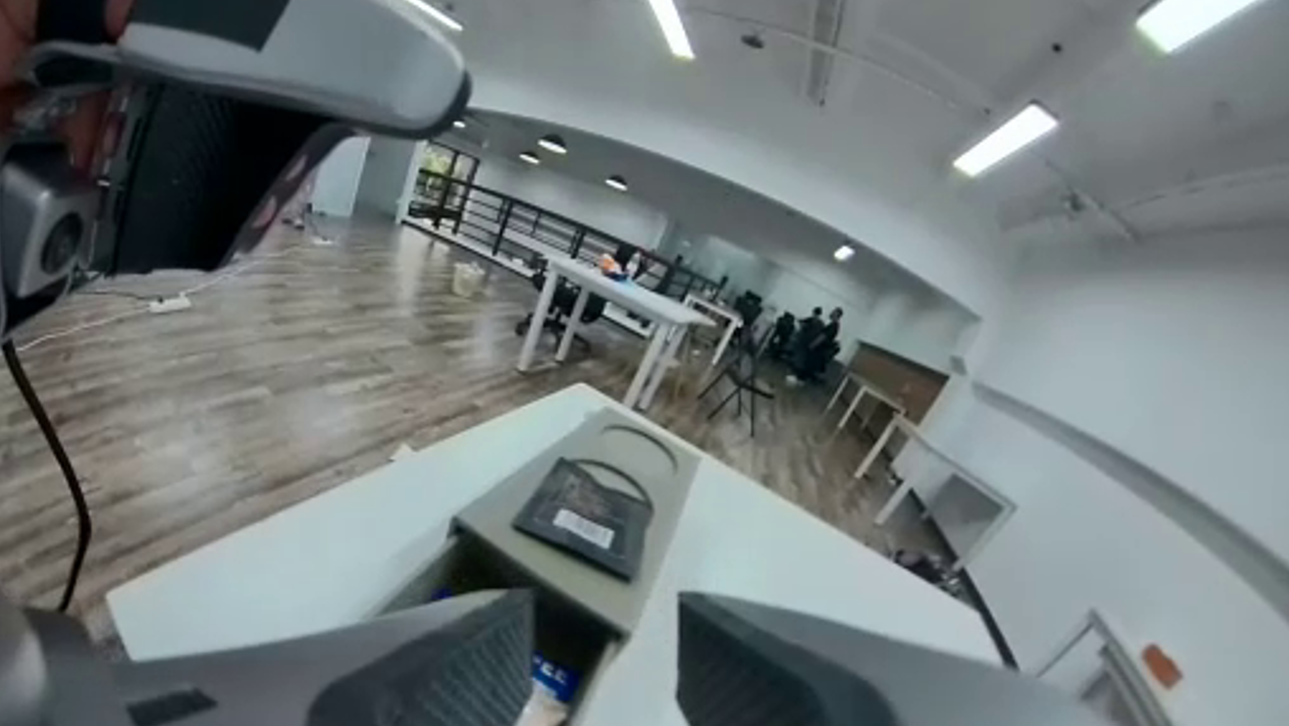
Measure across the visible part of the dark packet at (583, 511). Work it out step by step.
Real size ≈ 7.3 cm
Opposite edges: (536, 490), (642, 539)
Apparent size = √((642 − 536)² + (539 − 490)²) = 117 px
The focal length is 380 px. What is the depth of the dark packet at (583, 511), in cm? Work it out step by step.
Depth = focal length × real size / apparent size = 380 × 7.3 / 117 = 23.7 cm
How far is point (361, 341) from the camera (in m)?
1.887
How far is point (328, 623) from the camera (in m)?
0.165
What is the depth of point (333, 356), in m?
1.654
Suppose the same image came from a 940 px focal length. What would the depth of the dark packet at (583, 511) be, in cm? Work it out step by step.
Depth = focal length × real size / apparent size = 940 × 7.3 / 117 = 58.6 cm
